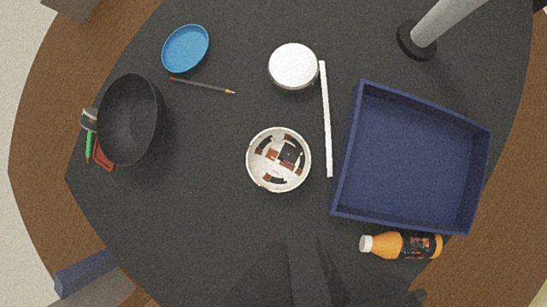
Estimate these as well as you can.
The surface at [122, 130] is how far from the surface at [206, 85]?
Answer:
22.1 centimetres
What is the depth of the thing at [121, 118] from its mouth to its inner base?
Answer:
6.8 centimetres
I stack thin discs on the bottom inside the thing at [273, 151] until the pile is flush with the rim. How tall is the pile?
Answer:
4.6 centimetres
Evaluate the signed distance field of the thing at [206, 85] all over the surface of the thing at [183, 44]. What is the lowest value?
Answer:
1.1 centimetres
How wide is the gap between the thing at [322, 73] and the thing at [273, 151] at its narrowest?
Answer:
3.6 centimetres
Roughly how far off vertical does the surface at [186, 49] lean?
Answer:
90 degrees
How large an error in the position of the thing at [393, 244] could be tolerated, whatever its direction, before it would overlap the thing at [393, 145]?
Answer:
0.9 centimetres
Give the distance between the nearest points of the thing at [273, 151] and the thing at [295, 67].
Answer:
6.6 centimetres
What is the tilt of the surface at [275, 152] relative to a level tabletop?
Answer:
0 degrees
